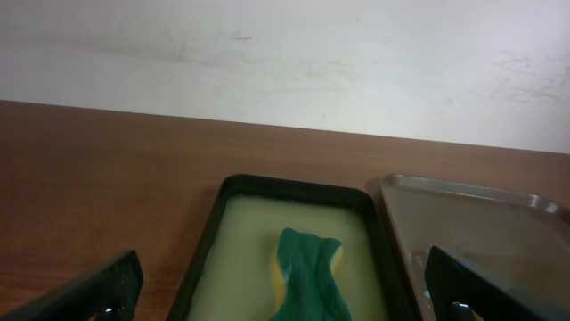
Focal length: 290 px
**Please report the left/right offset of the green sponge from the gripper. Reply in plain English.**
0.019 meters to the right to line up with the green sponge.

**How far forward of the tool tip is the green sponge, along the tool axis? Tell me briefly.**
Close to 0.135 meters.

